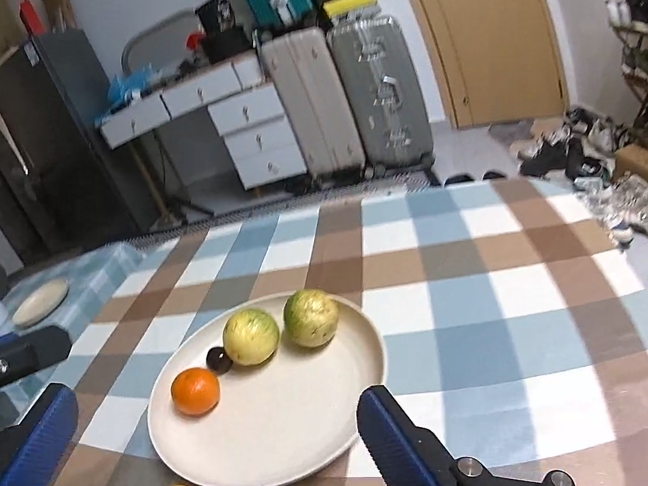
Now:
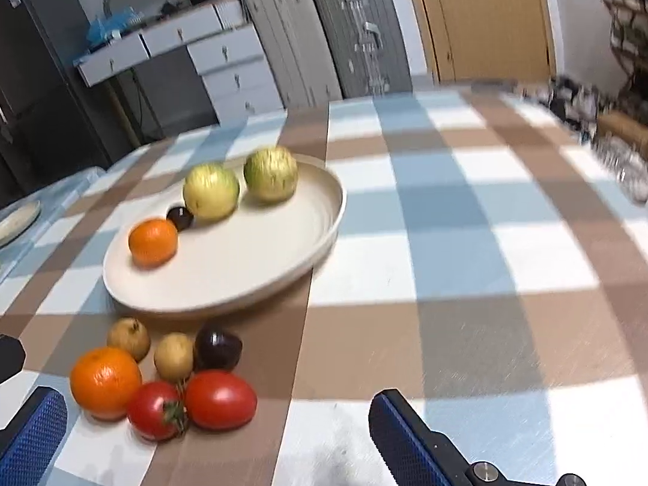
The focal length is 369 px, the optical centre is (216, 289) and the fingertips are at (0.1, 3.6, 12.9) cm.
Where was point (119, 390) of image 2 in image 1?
out of view
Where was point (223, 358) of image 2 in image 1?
out of view
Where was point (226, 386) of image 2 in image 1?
out of view
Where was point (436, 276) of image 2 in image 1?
[467, 442]
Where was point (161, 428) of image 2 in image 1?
out of view
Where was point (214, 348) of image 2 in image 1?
out of view
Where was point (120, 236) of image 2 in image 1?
[162, 381]
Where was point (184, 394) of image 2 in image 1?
out of view
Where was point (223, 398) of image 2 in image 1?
out of view
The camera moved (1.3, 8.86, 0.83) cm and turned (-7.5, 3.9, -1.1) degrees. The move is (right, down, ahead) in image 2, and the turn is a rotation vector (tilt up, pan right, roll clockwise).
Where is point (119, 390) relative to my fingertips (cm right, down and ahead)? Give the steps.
Match in image 1: out of view, so can't triangulate
Depth by eye ≈ 19.6 cm
Right of the camera ≈ -5.5 cm
Down from the camera ≈ 5.6 cm
Offset = (right, down, depth) − fingertips = (-5.5, 5.6, 19.6) − (0.1, 3.6, 12.9) = (-5.6, 2.0, 6.7) cm
Between the fingers? no
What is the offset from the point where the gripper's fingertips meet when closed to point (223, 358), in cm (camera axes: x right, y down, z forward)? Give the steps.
Match in image 1: out of view, so can't triangulate
Depth by eye ≈ 20.3 cm
Right of the camera = (x − centre x) × depth ÷ focal length = (223 − 216) × 20.3 ÷ 369 = 0.4 cm
Down from the camera = (y − centre y) × depth ÷ focal length = (358 − 289) × 20.3 ÷ 369 = 3.8 cm
Offset = (right, down, depth) − fingertips = (0.4, 3.8, 20.3) − (0.1, 3.6, 12.9) = (0.3, 0.2, 7.4) cm
Between the fingers? no
